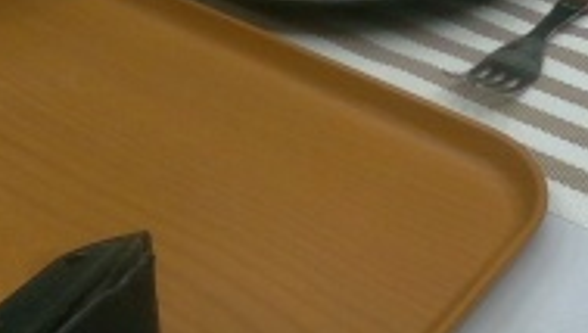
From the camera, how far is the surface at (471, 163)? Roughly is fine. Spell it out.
Two hundred twenty-nine millimetres.
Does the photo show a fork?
Yes.
